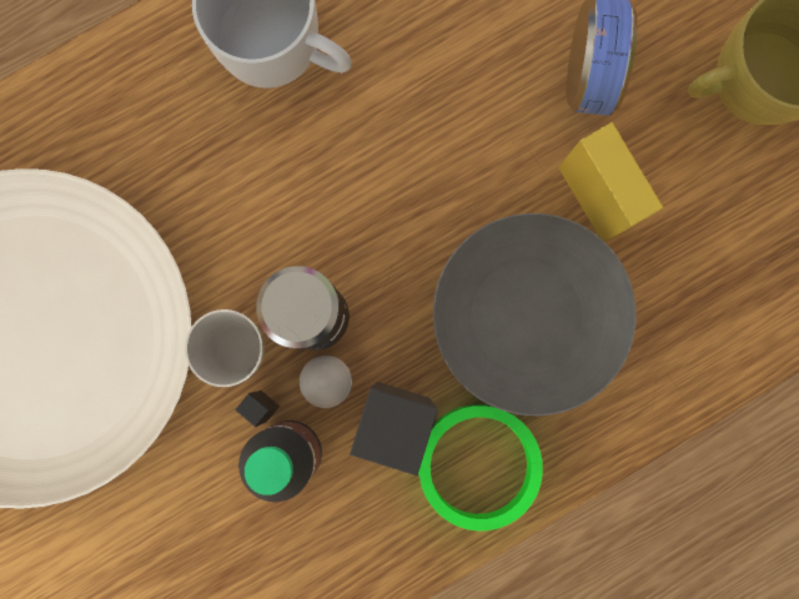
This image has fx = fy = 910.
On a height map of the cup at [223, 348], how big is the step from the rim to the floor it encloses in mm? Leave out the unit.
62
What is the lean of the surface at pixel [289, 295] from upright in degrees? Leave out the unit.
90
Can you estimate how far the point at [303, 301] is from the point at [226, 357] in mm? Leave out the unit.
151
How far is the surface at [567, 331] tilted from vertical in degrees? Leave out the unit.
90
